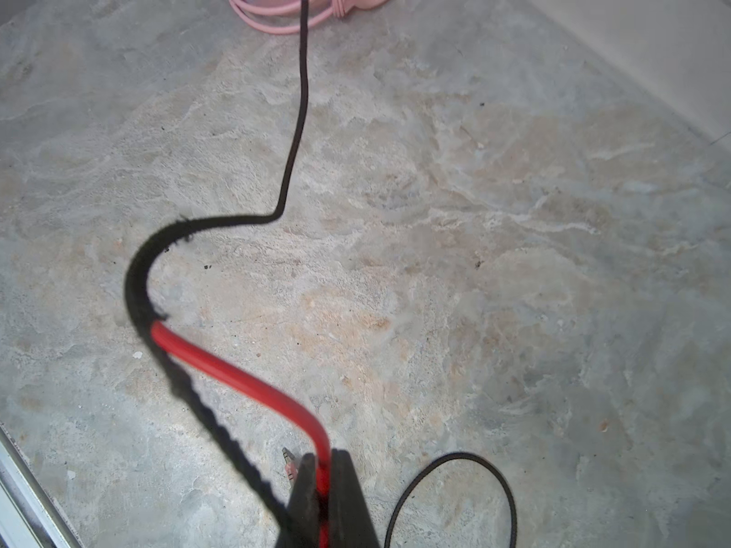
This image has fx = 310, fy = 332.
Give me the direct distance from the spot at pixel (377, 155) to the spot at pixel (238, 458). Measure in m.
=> 0.317 m.
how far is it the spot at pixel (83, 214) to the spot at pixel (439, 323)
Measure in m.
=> 0.383 m.
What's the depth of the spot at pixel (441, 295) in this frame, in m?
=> 0.320 m.
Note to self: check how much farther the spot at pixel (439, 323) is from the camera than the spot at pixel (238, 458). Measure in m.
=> 0.055 m.
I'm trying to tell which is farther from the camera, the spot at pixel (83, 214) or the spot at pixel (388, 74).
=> The spot at pixel (388, 74).
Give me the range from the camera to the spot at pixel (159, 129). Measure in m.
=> 0.329 m.
